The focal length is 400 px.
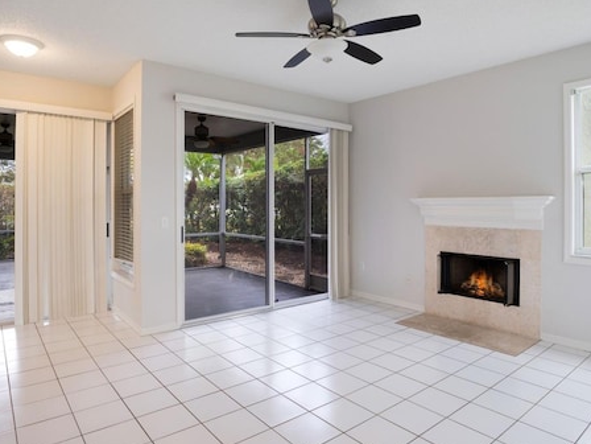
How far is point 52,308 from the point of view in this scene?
4.45 meters

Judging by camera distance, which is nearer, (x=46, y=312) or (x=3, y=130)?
(x=46, y=312)

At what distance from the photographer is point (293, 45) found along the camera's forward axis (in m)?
3.54

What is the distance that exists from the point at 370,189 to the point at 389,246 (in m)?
0.82

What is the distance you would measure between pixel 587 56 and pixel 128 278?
16.6 feet

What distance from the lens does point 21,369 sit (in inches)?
124

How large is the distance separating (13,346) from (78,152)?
2.15 meters

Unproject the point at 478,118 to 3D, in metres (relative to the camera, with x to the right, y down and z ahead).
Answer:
(1.99, -1.14, 4.31)

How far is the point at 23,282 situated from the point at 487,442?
4.52m

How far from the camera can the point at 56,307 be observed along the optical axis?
448 cm

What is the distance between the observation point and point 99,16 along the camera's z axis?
2959mm

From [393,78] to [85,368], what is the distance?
421cm

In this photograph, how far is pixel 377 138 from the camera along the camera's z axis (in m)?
5.31

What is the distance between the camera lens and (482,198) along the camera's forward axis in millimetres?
4184

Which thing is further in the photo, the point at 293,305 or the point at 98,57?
the point at 293,305

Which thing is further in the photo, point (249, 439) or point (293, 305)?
point (293, 305)

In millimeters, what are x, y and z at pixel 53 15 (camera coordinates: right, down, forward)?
(-1851, -1579, 2920)

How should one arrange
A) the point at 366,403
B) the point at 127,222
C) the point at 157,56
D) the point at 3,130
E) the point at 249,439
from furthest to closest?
the point at 3,130, the point at 127,222, the point at 157,56, the point at 366,403, the point at 249,439

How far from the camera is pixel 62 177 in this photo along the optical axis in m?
4.44

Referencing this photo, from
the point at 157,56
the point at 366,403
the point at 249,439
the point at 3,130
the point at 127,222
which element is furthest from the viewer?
the point at 3,130

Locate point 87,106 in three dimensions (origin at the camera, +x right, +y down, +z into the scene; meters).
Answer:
(-2.50, -1.39, 4.66)

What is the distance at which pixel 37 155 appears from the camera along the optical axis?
4.24 meters

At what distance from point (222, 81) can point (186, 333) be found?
2.78m
